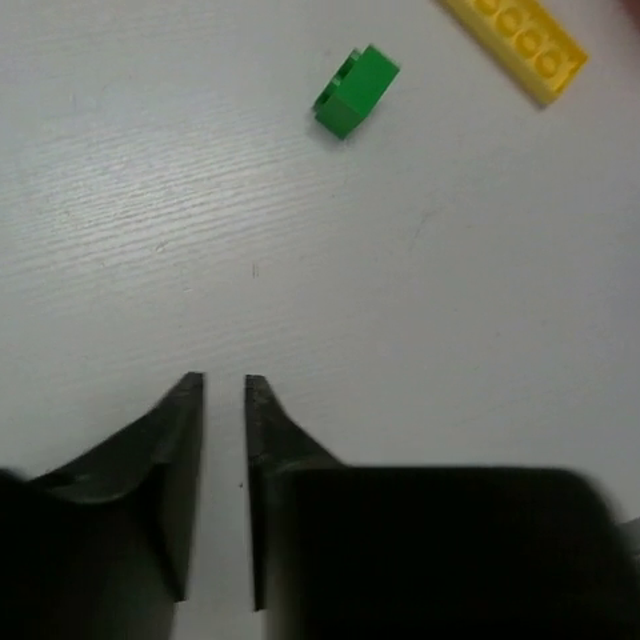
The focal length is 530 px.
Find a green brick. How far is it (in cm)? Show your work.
Location: (355, 92)
Endpoints: (335, 76), (374, 106)
Size in the image = √((374 − 335)² + (106 − 76)²) = 49 px
Physical size ≈ 2.3 cm
Depth = focal length × physical size ÷ size in the image = 530 × 2.3 ÷ 49 = 24.9 cm
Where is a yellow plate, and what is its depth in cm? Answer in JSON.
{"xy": [512, 42], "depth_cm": 28.3}
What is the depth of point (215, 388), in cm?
26.9
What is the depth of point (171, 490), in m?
0.086
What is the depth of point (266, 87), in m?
0.268
